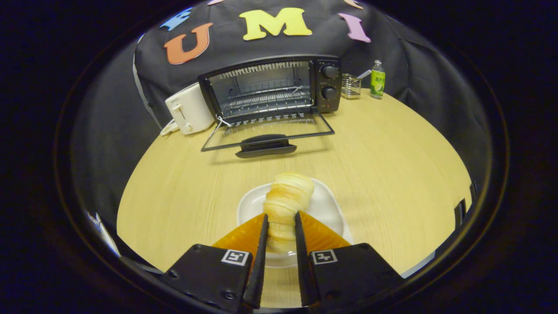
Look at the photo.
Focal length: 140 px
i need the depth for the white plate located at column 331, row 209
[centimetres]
16.5
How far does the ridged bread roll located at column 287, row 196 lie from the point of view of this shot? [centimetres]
13.9
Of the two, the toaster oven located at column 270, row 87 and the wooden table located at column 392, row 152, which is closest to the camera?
wooden table
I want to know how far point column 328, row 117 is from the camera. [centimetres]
34.9
